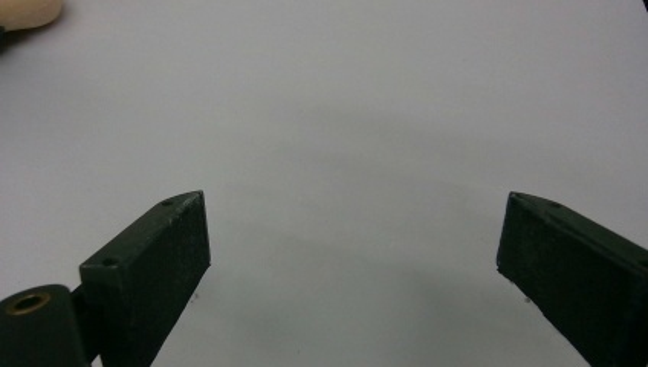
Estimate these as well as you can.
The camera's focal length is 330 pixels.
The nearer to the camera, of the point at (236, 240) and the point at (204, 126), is the point at (236, 240).
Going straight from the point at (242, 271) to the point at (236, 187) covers 3.6 centimetres.
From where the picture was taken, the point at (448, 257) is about 12.5 centimetres away.
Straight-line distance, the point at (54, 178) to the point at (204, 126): 6.4 centimetres.
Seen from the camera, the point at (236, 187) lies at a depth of 13.8 centimetres.
